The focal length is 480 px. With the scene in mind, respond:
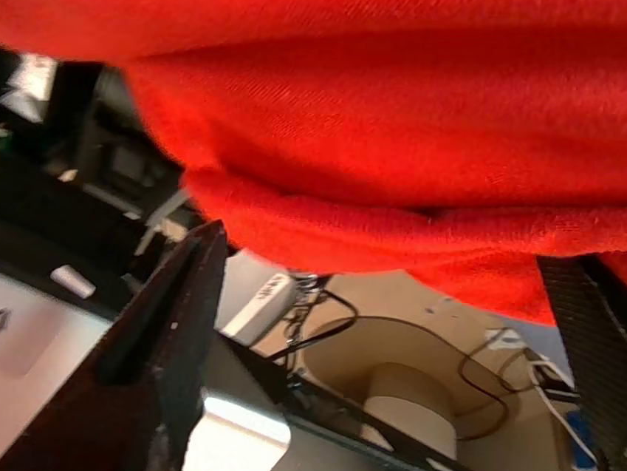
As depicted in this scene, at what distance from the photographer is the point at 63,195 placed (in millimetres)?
334

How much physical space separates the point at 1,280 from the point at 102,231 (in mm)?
98

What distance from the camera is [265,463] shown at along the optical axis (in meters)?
0.267

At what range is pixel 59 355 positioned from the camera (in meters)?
0.224

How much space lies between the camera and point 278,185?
115 mm

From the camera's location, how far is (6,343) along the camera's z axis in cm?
21.5

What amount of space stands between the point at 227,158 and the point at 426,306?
0.866m

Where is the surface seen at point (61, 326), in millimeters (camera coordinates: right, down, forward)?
(-119, 43, 233)

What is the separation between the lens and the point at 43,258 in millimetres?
260

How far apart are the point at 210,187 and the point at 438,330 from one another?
0.915 metres

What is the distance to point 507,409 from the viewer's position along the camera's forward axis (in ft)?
3.590

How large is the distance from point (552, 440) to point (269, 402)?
3.200ft

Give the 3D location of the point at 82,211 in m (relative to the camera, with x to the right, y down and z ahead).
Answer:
(-0.155, -0.016, 0.331)

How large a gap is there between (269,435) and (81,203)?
0.204 metres

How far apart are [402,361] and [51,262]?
909 mm

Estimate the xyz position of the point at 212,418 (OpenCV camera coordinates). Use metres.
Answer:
(-0.052, 0.094, 0.247)

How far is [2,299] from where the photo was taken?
22.7 cm

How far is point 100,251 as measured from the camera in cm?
31.0
